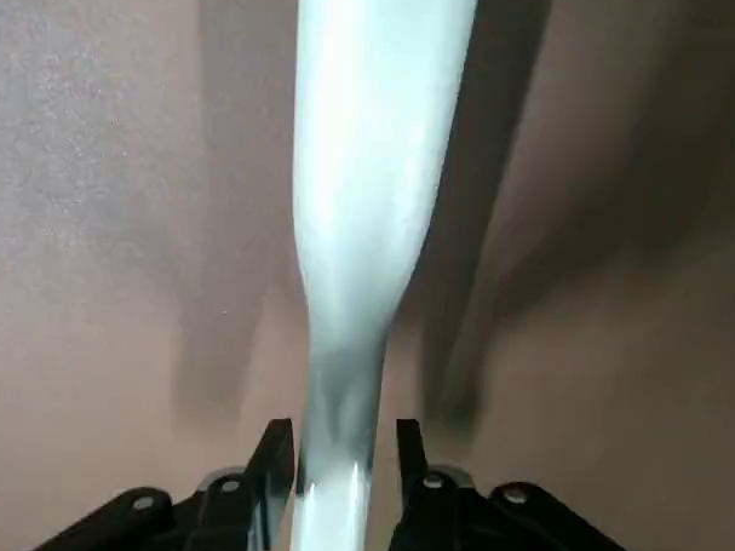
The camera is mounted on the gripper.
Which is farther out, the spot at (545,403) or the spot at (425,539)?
Measured from the camera, the farther of the spot at (545,403) and the spot at (425,539) is the spot at (545,403).

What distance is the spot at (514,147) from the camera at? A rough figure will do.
From where the picture was taken, the spot at (514,147) is about 168 millimeters away.

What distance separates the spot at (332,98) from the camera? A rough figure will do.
The depth of the spot at (332,98) is 110 millimeters.

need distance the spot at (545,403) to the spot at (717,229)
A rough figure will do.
A string stretched from the spot at (545,403) to the spot at (717,229) would measure 105 millimeters.

